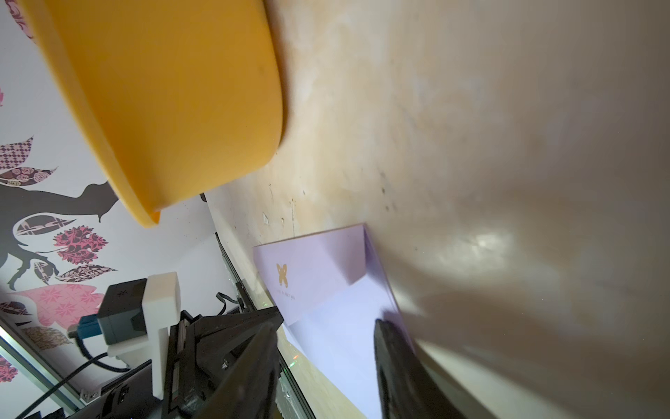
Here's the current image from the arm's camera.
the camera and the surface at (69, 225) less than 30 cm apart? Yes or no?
No
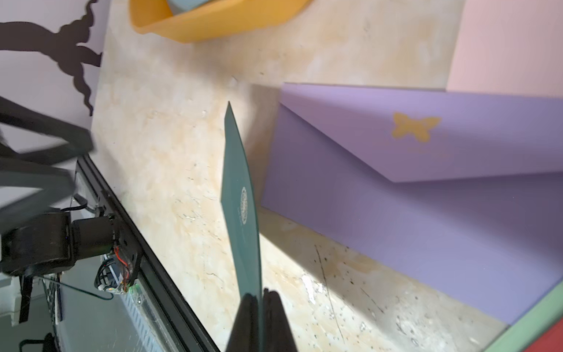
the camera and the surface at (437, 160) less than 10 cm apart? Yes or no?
No
